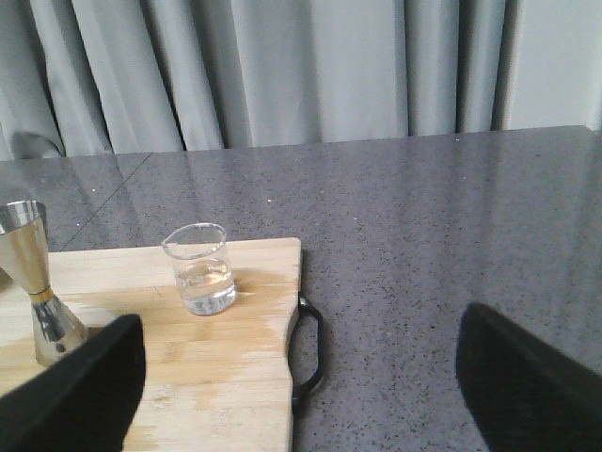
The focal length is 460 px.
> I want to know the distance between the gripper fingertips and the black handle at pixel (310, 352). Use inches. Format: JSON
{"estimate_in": 9.5}
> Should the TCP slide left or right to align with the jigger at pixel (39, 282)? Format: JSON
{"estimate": "left"}
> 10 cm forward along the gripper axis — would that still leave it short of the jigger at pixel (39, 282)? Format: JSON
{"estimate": true}
